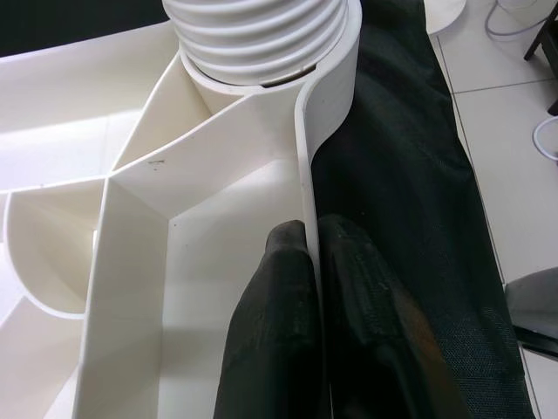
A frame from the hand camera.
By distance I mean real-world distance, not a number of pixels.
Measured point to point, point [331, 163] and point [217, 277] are 6.1 cm apart.
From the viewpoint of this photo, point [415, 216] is 12.8 cm away.
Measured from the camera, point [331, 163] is 13.6 cm away.
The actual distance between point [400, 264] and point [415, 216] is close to 1.9 cm.
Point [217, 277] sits 13.8 cm from the camera.
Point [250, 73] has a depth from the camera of 10.6 cm.
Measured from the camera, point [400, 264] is 12.1 cm away.
